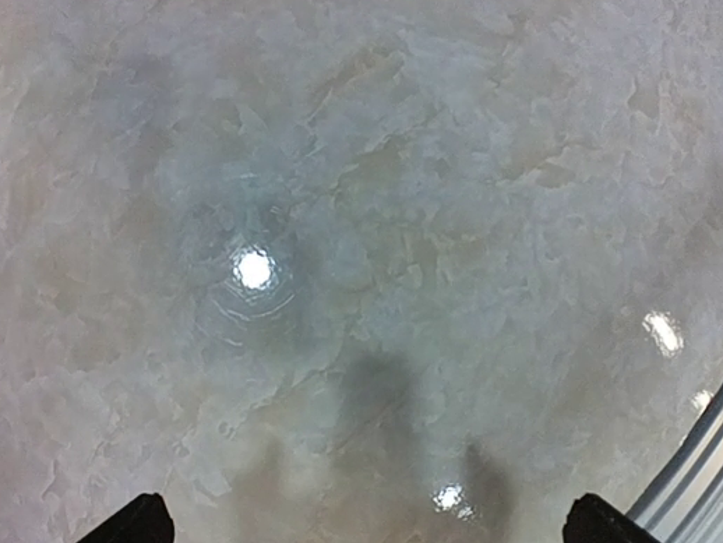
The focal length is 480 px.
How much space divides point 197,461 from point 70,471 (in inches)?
3.13

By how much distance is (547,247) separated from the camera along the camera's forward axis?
0.865 feet

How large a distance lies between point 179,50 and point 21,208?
0.437 ft

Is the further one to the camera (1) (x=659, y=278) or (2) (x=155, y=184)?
(1) (x=659, y=278)

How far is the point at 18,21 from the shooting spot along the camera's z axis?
0.792 feet

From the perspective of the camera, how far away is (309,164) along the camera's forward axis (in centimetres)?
25.3

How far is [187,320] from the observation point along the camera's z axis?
236 mm

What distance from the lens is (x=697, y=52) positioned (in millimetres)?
303

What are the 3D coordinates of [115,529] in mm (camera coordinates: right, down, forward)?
(-47, 49, 73)

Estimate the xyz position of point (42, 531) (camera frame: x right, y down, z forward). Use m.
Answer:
(-0.192, 0.154, 0.211)

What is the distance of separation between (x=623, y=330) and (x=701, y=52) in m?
0.260

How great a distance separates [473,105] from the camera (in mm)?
268

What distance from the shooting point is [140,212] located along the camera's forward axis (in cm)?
23.9

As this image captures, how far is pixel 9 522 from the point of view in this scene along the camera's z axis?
0.208 meters

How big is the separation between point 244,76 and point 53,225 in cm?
14.0

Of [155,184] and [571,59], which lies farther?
[571,59]

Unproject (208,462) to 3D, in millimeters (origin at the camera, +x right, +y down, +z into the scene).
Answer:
(-81, 101, 229)

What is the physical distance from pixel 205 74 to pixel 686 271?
1.097 ft

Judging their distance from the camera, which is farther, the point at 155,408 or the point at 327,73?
the point at 327,73

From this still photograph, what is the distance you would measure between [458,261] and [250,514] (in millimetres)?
179

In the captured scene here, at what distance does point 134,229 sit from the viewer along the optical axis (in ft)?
0.781
